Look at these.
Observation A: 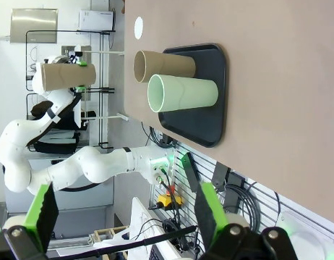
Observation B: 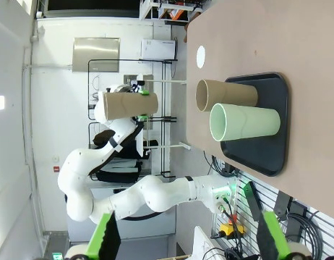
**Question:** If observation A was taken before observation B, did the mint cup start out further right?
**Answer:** No

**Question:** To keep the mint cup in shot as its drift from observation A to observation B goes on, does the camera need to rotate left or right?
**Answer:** Right

